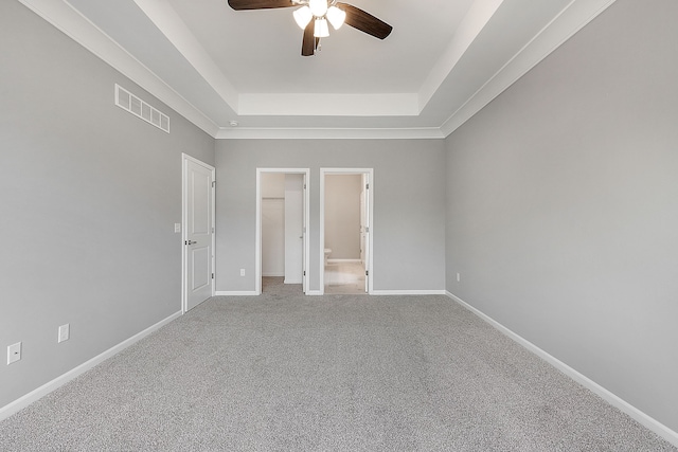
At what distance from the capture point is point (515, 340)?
267 cm

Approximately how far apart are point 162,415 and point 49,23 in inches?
103

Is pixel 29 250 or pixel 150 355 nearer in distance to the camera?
pixel 29 250

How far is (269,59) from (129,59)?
126 cm

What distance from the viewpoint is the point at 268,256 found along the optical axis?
6.12 m

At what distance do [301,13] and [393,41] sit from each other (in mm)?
1201

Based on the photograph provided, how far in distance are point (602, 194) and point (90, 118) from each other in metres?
3.72

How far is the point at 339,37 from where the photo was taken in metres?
2.59

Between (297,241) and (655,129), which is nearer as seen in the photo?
(655,129)

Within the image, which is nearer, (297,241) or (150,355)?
(150,355)

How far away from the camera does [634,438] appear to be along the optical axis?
1.46 metres

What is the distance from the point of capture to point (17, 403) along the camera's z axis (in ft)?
5.42

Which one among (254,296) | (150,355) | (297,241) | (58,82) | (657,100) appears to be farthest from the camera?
(297,241)

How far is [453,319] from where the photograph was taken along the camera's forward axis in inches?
130

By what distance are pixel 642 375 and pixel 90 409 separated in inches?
128

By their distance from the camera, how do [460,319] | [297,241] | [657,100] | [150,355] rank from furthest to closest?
[297,241]
[460,319]
[150,355]
[657,100]

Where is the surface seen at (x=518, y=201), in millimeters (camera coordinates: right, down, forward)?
(1711, -232, 2633)

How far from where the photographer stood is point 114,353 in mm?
2391

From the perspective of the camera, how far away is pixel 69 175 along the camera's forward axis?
1981mm

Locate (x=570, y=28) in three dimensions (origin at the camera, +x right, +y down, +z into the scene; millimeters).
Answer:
(1651, -1413, 1971)

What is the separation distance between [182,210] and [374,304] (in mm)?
2801

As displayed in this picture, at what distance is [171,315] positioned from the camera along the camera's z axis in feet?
10.6

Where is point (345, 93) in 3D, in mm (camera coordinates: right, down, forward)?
(92, -1777, 3709)
